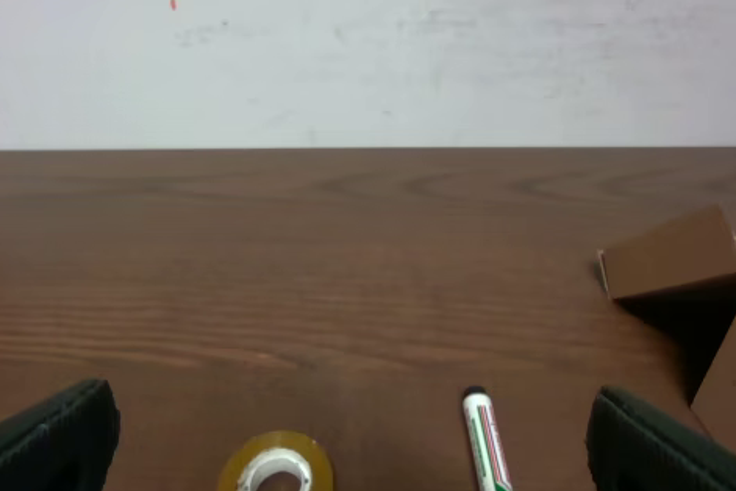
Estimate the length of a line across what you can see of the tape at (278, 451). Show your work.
Actual size ~ 5.3 cm
Edges: (222, 471), (332, 471)
Size in pixels = 332 - 222 = 110 px
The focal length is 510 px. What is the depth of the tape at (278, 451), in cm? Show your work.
Depth = focal length * actual size / size in pixels = 510 * 5.3 / 110 = 24.6 cm
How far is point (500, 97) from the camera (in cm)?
55.7
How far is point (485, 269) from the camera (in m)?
0.406
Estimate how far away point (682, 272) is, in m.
0.290
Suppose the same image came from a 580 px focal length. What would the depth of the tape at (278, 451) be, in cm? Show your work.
Depth = focal length * actual size / size in pixels = 580 * 5.3 / 110 = 27.9 cm
